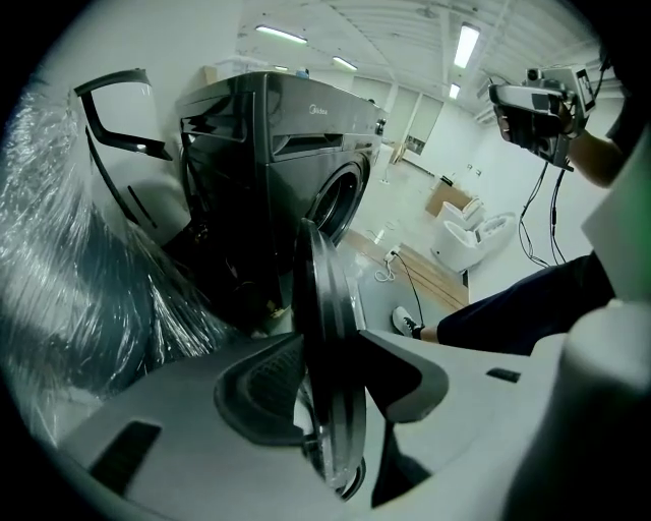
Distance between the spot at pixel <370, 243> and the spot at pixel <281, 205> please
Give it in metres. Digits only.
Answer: 1.02
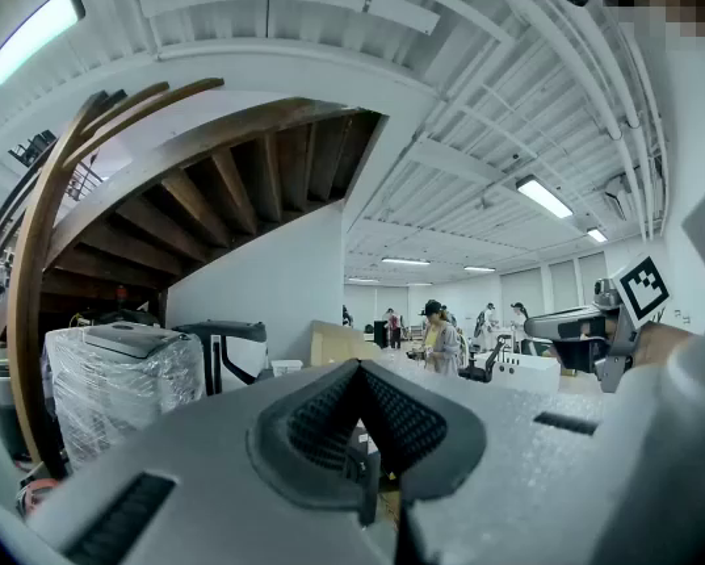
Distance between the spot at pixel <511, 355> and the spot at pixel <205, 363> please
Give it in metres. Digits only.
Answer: 4.16
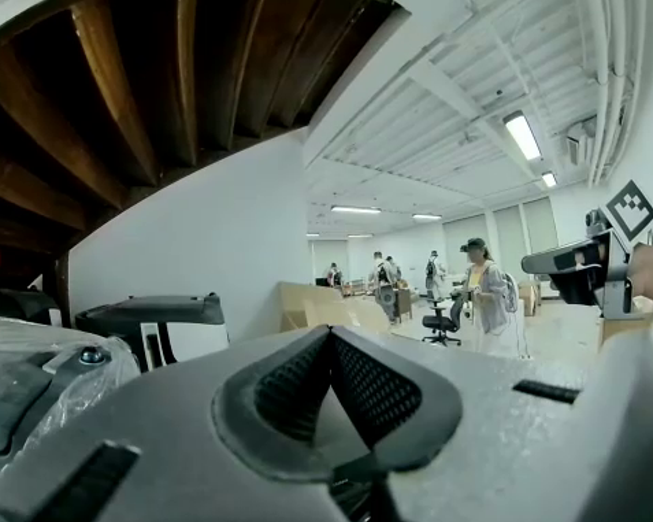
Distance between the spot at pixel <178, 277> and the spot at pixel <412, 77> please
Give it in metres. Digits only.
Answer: 2.03
